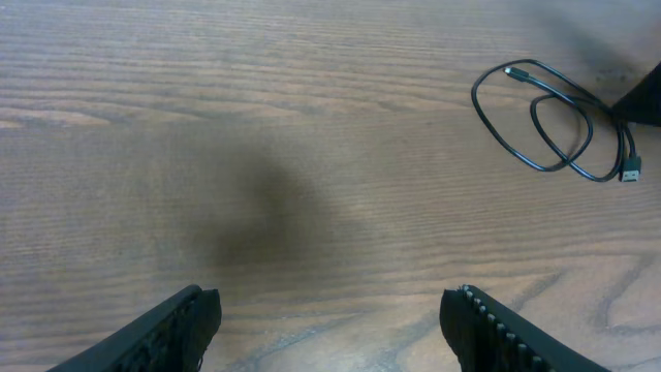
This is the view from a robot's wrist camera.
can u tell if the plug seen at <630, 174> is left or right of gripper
Right, no doubt.

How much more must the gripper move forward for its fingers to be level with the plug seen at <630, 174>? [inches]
That'd be 10.0 inches.

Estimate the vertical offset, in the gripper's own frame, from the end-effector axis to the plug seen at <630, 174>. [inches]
The gripper should go 2.8 inches down.

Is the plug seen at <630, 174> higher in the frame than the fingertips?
Yes.

